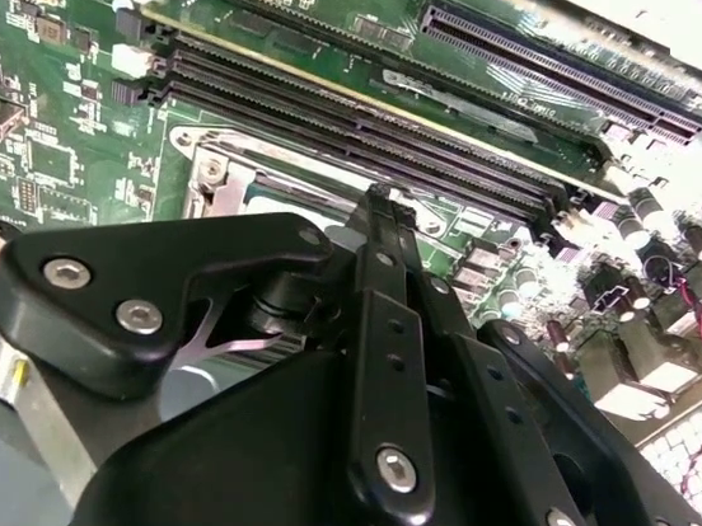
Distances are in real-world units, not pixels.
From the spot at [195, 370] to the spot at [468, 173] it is 15.9 cm.
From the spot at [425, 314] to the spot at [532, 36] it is 8.8 cm.
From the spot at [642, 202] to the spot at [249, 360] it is 17.7 cm.
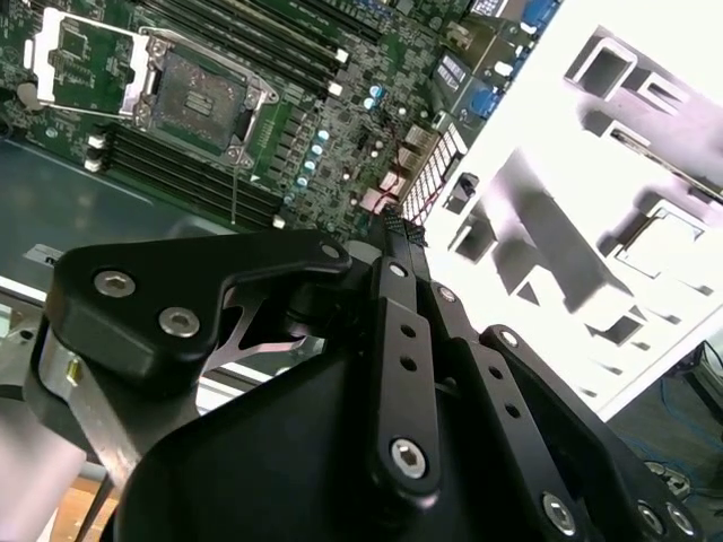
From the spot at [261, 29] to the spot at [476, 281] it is 27.8 cm.
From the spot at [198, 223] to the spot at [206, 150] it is 6.3 cm.
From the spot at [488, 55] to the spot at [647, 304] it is 34.6 cm.
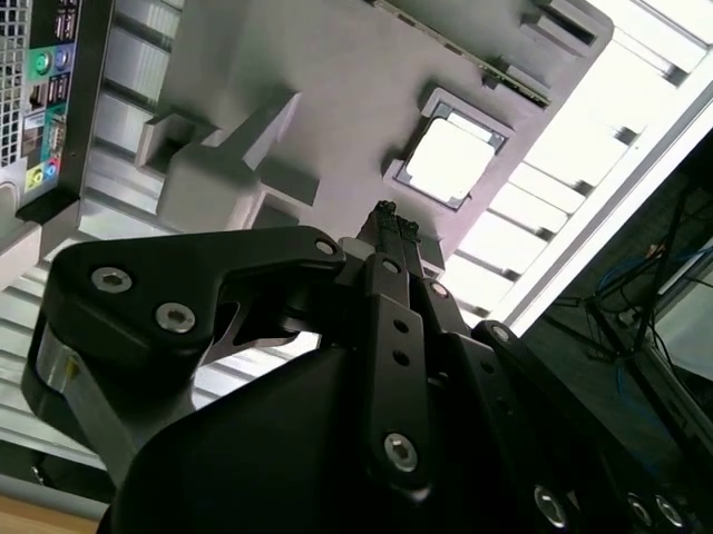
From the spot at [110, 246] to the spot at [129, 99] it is 24.2 cm.
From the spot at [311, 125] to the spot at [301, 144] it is 1.4 cm.
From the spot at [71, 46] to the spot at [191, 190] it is 16.6 cm.
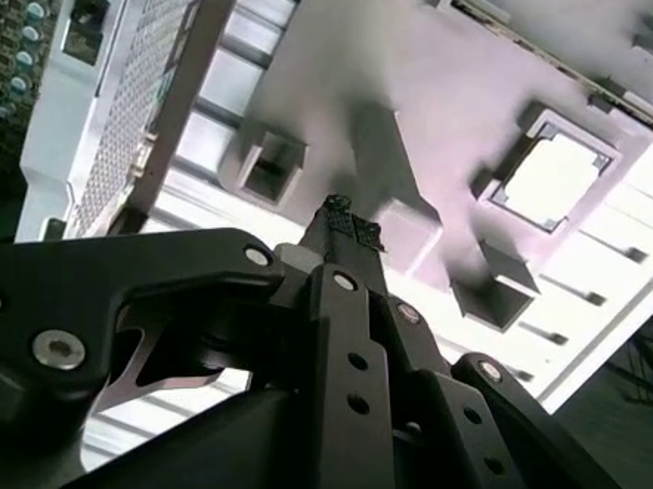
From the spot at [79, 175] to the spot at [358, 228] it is 10.1 cm.
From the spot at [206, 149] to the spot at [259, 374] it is 27.2 cm.
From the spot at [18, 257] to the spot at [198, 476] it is 4.1 cm.
